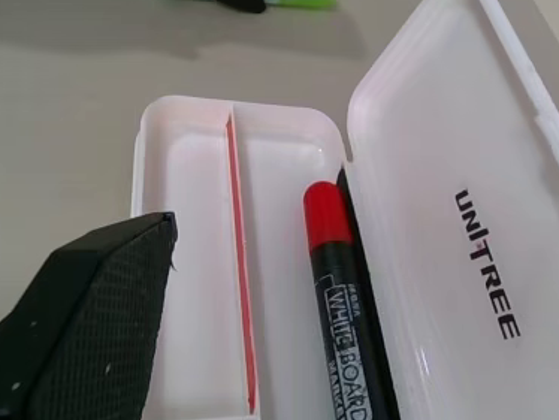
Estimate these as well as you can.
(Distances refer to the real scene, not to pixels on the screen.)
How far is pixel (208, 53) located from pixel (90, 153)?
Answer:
88 millimetres
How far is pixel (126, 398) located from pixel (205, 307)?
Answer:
135 millimetres
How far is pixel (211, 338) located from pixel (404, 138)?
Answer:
104 millimetres
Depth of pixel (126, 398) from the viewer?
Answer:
81 millimetres
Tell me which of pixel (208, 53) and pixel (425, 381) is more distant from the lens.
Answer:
pixel (208, 53)
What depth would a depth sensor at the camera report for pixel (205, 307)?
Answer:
215 millimetres
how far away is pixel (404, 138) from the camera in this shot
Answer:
226 millimetres
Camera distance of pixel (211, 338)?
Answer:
208 millimetres
